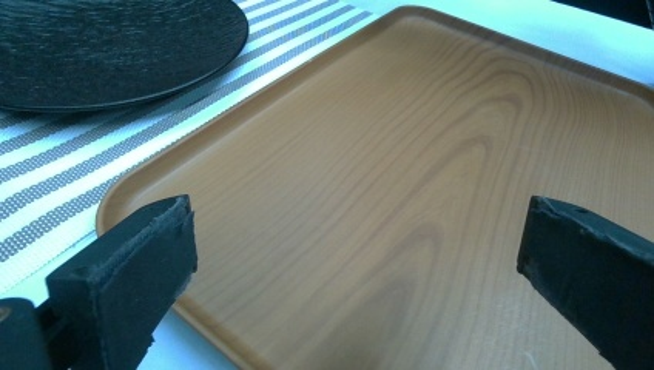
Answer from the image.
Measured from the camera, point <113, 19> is 28.3 cm away.
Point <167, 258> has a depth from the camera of 7.1 cm.
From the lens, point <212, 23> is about 28.5 cm away.
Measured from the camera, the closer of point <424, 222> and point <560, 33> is point <424, 222>.
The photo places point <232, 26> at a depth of 27.5 cm.
